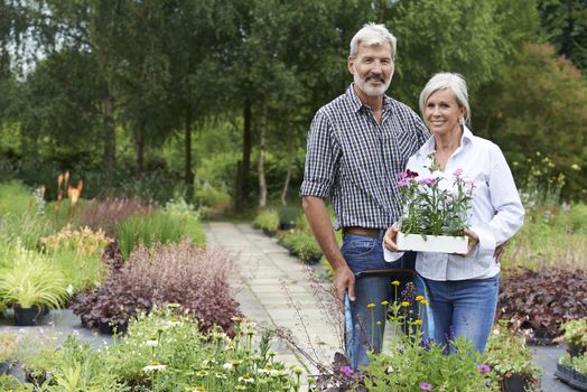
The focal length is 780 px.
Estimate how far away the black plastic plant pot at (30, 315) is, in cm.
632.0
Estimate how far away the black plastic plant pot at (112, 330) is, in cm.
602.7
